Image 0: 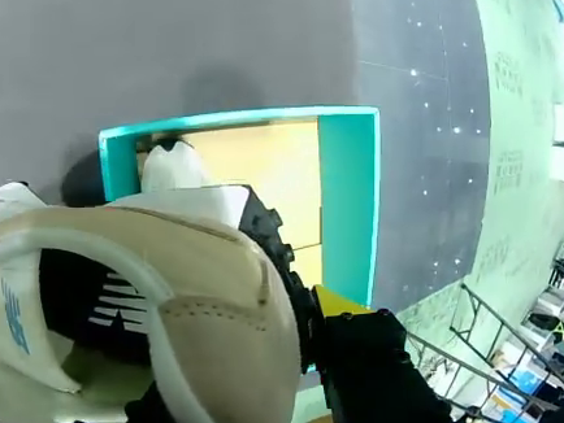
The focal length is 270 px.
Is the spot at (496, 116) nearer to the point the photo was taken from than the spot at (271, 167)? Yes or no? no
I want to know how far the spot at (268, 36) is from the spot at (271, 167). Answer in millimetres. about 203 millimetres
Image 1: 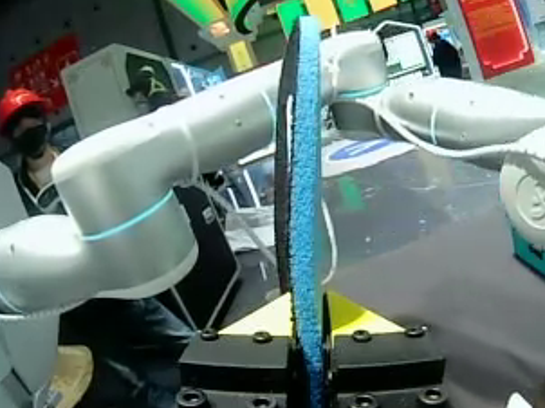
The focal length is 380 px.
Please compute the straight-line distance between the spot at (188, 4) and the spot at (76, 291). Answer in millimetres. about 7821 millimetres
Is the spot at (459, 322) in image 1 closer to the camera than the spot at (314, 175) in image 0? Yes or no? no
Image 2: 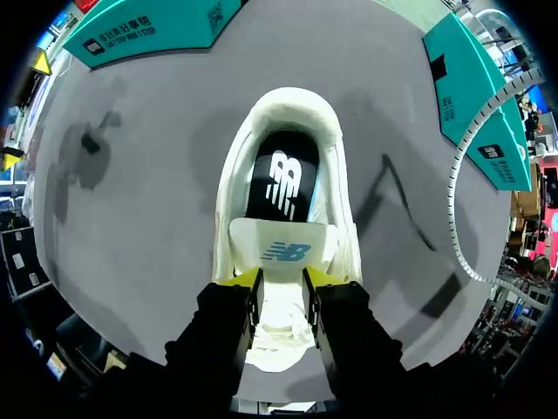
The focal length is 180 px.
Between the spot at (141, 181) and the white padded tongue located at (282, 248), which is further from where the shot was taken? the spot at (141, 181)
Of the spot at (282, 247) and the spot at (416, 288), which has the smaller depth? the spot at (282, 247)
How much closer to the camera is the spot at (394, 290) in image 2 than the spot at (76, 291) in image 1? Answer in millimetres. 189 millimetres
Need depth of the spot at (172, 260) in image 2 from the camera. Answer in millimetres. about 192 millimetres
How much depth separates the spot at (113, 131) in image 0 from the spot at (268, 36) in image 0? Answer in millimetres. about 148 millimetres
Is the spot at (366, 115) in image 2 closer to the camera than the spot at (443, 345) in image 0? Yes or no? yes
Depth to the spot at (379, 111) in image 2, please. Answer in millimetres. about 208 millimetres
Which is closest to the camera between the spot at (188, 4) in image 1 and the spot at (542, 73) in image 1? the spot at (542, 73) in image 1
